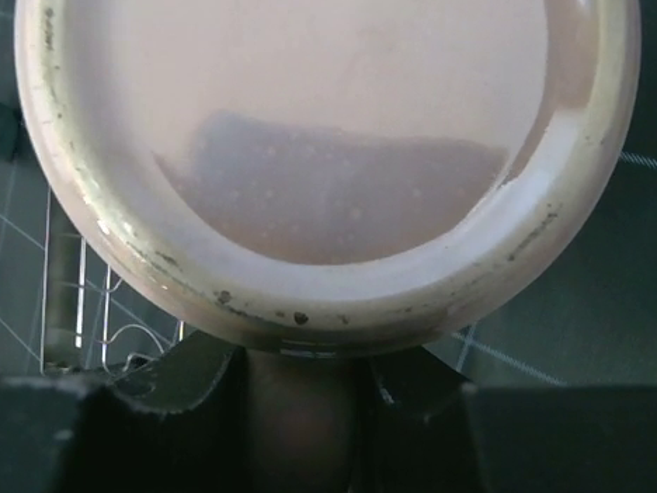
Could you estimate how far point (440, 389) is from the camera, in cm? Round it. It's 8 cm away.
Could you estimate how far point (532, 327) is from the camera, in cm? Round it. It's 27 cm away.
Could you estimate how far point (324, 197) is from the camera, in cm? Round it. It's 8 cm away.
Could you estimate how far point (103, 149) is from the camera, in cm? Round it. It's 7 cm away.
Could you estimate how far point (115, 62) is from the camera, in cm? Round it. It's 7 cm away.
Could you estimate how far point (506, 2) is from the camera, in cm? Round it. It's 7 cm away.
